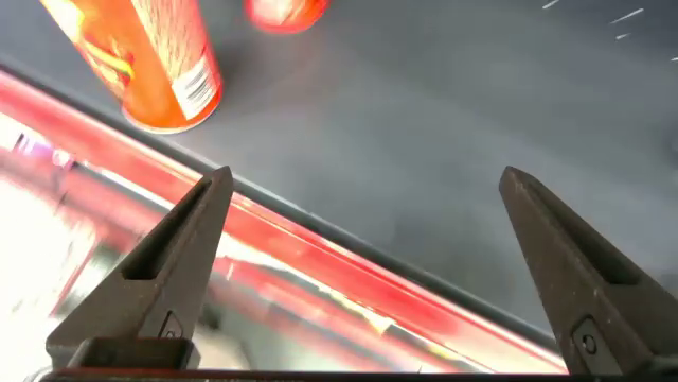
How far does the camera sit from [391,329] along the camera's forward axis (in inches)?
9.59

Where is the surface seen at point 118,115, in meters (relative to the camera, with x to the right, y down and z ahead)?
(-0.158, -0.055, 0.246)

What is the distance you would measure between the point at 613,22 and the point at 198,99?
0.377 m

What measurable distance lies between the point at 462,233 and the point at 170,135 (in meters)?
0.214

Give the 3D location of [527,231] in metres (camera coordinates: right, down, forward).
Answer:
(0.058, 0.012, 0.108)

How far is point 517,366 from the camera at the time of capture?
220 millimetres

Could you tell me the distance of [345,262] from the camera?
0.222 m

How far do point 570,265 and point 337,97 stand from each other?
22.1 cm

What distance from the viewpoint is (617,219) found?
262mm

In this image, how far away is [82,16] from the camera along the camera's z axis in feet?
0.490

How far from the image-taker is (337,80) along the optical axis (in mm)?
284

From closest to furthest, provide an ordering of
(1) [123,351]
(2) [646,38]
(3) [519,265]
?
(1) [123,351]
(3) [519,265]
(2) [646,38]

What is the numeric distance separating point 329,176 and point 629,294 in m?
0.186

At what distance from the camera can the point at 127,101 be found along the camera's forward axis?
0.210 m

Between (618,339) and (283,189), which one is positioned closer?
(618,339)

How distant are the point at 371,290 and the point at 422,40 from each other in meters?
0.228

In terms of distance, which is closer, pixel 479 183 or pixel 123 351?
pixel 123 351

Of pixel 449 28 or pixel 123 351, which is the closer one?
pixel 123 351

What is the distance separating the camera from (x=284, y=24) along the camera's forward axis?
0.959 feet

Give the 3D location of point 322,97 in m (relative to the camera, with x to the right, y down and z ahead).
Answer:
(-0.014, -0.075, 0.274)

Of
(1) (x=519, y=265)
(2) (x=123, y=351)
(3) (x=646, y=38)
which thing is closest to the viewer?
(2) (x=123, y=351)

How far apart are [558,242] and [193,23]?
7.74 inches

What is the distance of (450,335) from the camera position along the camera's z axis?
22.3 cm
